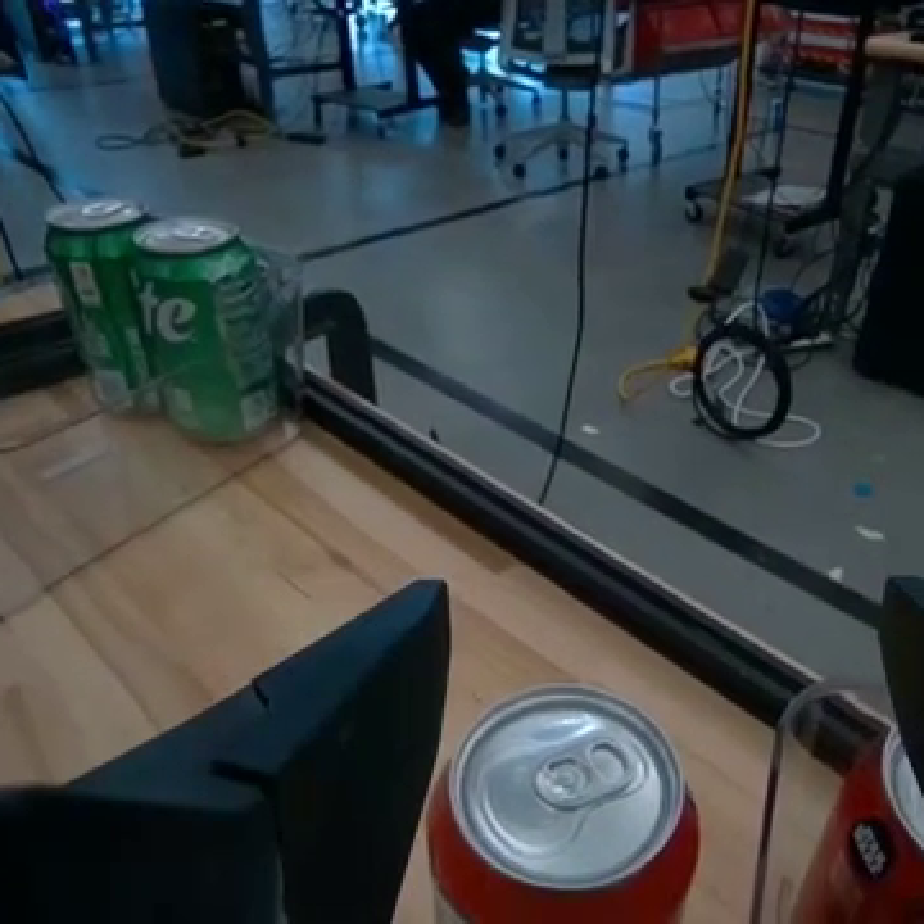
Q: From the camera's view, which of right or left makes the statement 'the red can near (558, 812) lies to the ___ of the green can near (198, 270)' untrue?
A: left
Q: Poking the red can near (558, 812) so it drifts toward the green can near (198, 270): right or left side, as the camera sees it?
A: right
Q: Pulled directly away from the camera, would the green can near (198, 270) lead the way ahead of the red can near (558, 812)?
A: yes
